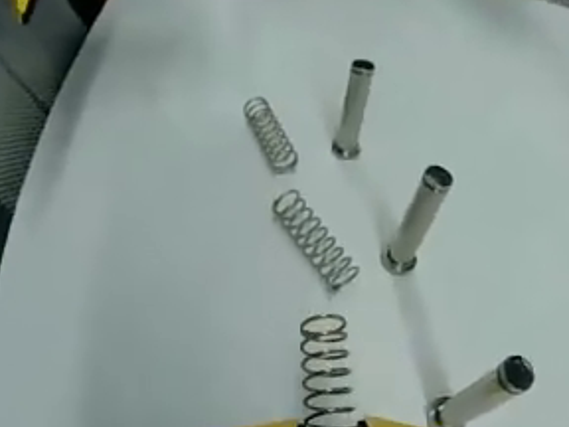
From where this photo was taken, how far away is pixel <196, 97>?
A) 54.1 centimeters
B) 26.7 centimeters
B)
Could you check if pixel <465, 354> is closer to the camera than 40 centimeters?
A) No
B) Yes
B)
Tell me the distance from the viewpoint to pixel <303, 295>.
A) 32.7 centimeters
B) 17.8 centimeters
B)
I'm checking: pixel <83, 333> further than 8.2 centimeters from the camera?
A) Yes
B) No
A)
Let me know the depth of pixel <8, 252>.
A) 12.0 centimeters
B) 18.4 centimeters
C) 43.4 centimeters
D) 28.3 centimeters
B)
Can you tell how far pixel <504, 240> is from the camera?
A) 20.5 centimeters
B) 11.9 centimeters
A)
